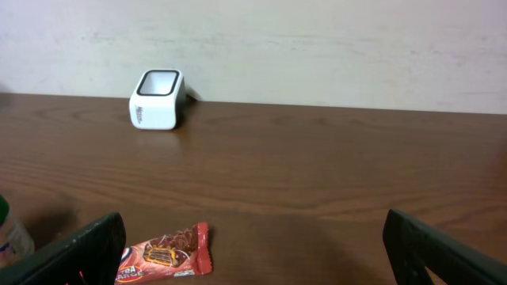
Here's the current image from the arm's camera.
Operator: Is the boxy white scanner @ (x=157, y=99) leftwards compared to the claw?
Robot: yes
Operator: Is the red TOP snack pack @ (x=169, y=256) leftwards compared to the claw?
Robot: yes
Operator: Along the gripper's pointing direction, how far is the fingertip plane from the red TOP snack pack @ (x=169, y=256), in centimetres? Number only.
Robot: 10.5
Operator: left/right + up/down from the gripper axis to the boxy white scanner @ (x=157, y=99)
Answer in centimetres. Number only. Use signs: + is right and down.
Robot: -17.4, 5.3
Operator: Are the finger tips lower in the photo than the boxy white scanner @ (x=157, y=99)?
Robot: yes
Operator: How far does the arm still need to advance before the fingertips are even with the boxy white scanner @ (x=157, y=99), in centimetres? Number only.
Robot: 38.7
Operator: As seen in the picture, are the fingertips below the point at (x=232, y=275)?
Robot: no
